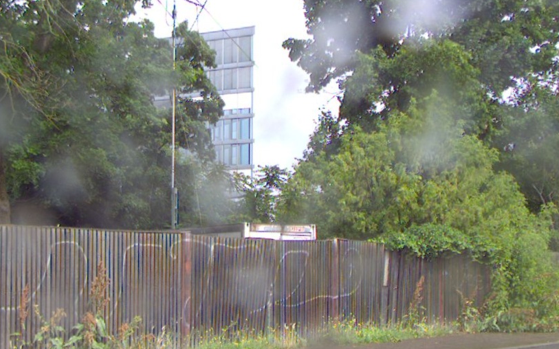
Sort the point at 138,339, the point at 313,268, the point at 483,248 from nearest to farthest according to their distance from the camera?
1. the point at 138,339
2. the point at 313,268
3. the point at 483,248

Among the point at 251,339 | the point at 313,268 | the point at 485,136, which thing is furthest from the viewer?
the point at 485,136

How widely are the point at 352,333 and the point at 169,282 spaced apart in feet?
14.7

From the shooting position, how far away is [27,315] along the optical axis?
366 inches

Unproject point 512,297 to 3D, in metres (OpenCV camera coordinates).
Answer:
(5.90, 3.11, 18.60)

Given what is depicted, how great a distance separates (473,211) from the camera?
21.0 meters

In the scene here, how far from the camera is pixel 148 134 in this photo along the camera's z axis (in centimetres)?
3259

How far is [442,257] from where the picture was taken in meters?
17.5

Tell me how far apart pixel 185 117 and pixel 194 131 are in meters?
0.77

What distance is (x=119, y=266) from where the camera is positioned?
10555 millimetres

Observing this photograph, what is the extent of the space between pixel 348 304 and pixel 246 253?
333 cm

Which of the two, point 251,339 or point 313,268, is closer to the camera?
point 251,339

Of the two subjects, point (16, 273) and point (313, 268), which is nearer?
point (16, 273)

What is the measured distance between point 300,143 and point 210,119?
7.81 meters

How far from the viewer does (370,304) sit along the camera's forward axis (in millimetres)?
15259

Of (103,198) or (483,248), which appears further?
(103,198)

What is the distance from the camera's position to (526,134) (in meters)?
26.8

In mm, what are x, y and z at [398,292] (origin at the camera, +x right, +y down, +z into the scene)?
(2660, 2599, 15990)

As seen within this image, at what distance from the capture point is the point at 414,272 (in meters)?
16.2

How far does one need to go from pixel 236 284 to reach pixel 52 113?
806 centimetres

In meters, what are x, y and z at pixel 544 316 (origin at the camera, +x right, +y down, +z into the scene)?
(6.39, 3.40, 17.79)

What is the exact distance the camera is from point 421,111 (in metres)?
21.2

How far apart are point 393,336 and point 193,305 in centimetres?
471
